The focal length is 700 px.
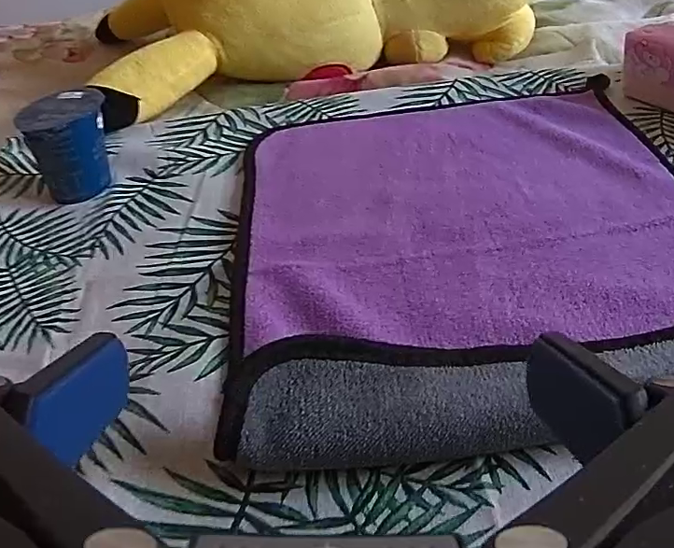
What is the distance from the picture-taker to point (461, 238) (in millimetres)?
380

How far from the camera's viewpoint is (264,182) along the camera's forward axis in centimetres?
44.9

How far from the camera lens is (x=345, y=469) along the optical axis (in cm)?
26.8

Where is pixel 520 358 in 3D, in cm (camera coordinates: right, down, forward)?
(7.8, 3.7, 28.9)

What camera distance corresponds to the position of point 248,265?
376 mm

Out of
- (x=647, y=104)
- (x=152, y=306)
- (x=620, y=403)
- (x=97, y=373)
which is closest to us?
(x=620, y=403)

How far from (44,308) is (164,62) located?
0.920ft

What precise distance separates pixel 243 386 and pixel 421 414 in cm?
6.9

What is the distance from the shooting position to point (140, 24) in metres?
0.73

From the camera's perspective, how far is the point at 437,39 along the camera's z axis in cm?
63.7

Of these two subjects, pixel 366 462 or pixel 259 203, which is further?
pixel 259 203

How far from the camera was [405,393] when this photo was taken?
272mm

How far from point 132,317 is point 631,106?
15.51 inches

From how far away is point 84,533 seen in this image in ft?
0.21

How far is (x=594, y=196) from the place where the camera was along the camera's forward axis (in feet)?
1.30

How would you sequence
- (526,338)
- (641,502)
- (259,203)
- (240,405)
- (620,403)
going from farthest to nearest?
1. (259,203)
2. (526,338)
3. (240,405)
4. (620,403)
5. (641,502)

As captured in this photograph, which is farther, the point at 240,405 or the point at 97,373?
the point at 240,405

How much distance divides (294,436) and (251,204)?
203mm

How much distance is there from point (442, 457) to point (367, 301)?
0.11 meters

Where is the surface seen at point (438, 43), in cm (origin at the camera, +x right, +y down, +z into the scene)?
(9.8, -21.9, 63.8)

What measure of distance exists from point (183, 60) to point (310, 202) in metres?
0.23

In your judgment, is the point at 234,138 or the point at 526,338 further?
the point at 234,138

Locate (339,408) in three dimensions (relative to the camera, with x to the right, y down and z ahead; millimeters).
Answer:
(1, 52, 265)
